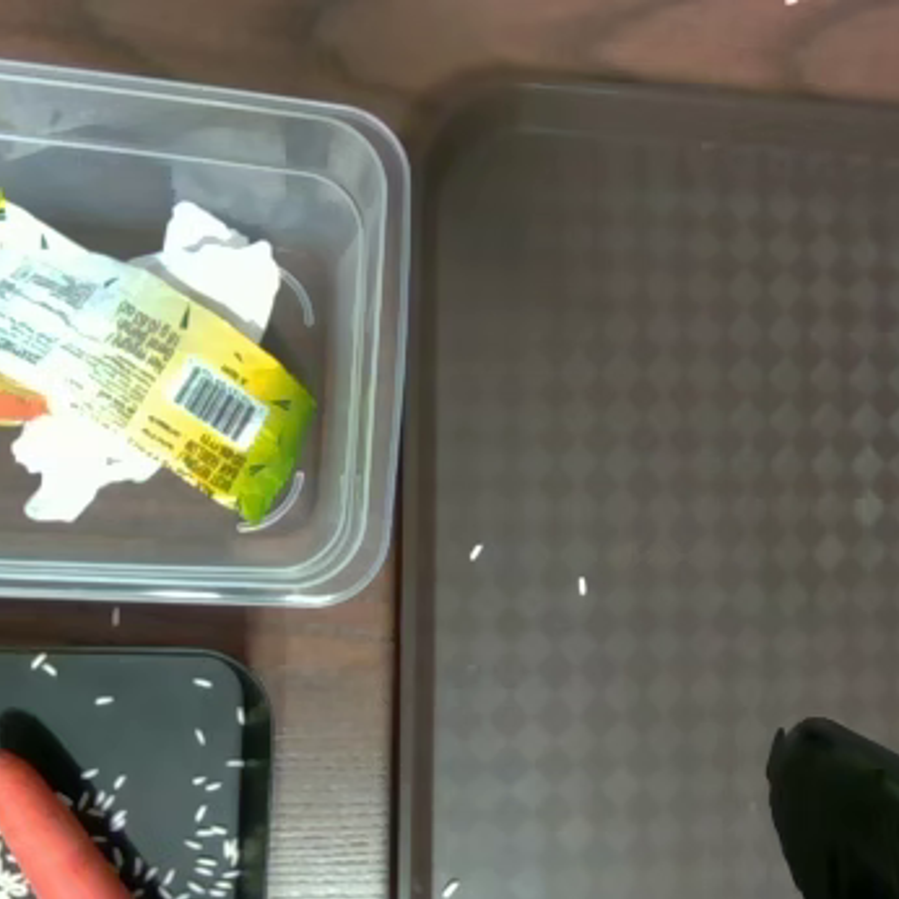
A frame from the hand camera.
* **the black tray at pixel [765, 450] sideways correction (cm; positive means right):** 16
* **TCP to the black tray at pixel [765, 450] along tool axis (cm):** 24
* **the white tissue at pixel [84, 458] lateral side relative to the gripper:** left
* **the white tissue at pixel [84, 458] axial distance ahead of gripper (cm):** 19
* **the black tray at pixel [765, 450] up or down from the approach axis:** down
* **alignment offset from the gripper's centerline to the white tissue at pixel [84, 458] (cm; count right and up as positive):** (-10, -5)
